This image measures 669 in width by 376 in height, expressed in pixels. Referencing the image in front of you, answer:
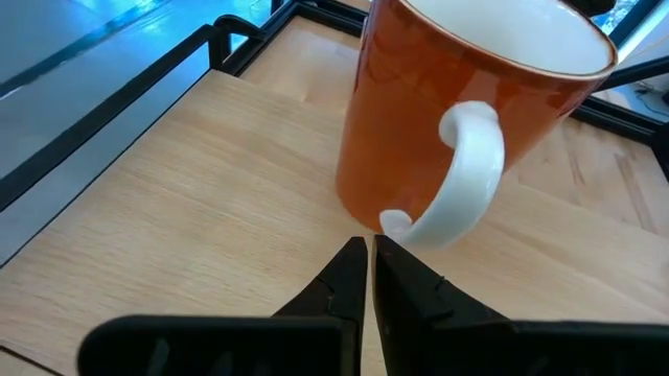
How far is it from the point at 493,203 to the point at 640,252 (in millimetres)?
113

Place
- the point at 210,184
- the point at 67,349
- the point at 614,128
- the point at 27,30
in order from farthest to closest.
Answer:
the point at 27,30 → the point at 614,128 → the point at 210,184 → the point at 67,349

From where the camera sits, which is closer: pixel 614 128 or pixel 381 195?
pixel 381 195

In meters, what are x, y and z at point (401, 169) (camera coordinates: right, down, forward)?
(0.026, -0.009, 0.139)

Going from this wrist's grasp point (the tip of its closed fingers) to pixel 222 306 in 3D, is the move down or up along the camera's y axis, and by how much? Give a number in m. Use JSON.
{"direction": "down", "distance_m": 0.034}

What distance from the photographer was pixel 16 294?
13.9 cm

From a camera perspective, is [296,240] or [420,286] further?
[296,240]

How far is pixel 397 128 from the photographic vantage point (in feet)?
0.412

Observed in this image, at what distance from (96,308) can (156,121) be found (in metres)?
0.118

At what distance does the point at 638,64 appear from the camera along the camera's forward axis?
22.05 inches

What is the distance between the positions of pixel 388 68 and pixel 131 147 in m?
0.161

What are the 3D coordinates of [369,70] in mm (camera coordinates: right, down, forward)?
(12, -44, 123)

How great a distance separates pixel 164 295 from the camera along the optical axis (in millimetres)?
152

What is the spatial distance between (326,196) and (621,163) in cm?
63.8

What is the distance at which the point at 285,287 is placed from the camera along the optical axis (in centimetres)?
16.8

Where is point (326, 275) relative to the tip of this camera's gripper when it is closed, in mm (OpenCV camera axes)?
(-13, -1, -35)

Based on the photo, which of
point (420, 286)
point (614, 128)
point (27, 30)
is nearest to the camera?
point (420, 286)

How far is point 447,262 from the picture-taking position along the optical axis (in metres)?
0.200

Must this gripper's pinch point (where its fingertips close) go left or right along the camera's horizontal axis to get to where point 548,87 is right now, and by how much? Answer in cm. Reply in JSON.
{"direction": "right", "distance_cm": 4.9}

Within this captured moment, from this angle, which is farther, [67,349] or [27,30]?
[27,30]

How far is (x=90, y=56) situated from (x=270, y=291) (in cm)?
220.0

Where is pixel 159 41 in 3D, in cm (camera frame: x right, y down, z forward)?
(-105.4, -88.9, 198.3)

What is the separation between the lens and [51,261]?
149 mm

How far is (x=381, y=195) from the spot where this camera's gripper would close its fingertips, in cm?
5.5

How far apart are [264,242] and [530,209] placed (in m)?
0.188

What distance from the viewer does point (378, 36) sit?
0.111 metres

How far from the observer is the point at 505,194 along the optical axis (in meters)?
0.245
